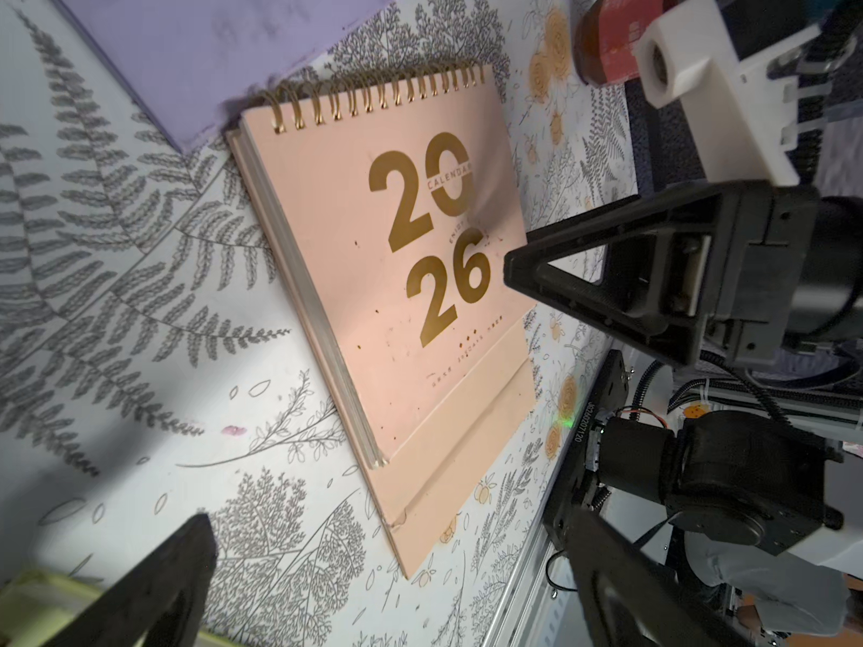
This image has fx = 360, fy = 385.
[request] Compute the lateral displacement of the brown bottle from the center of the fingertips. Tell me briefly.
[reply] Best guess: 167 mm right.
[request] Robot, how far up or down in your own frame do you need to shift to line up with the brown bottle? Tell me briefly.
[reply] 151 mm up in the tool frame.
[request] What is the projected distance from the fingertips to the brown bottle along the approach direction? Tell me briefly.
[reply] Approx. 269 mm.
